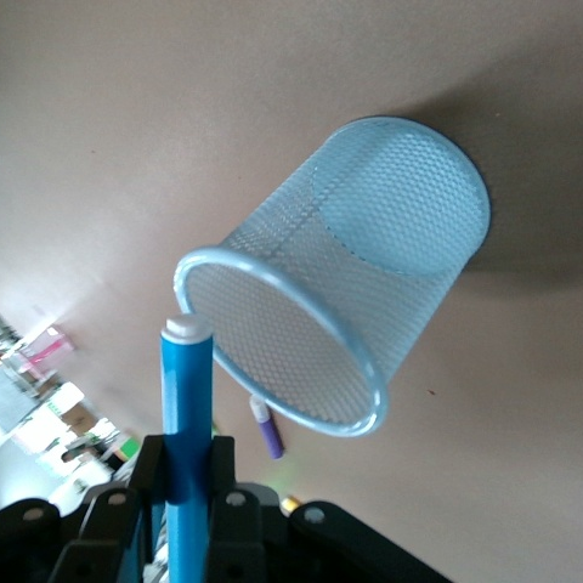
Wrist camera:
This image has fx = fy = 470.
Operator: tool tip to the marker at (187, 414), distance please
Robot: Estimated at 0.035 m.
